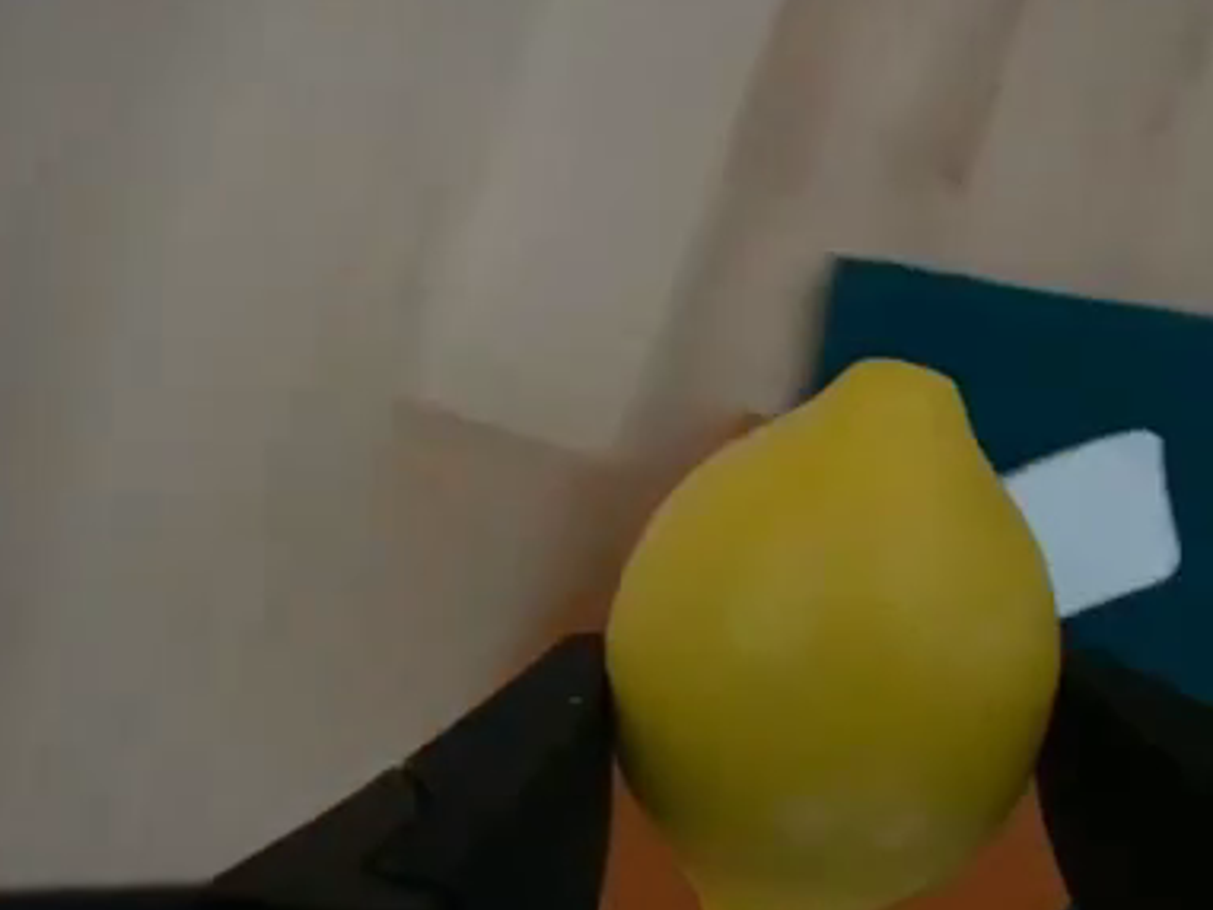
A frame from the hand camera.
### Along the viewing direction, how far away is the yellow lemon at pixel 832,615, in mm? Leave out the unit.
86

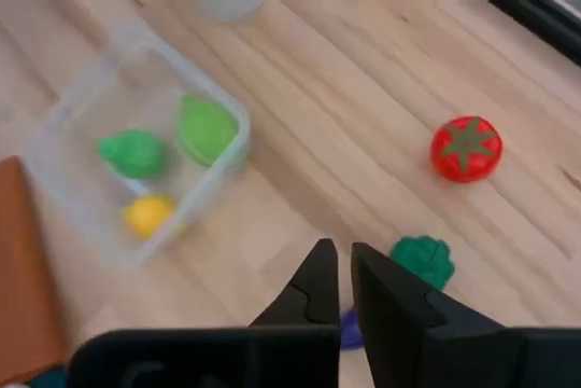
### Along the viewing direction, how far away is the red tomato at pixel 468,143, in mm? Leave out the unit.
274

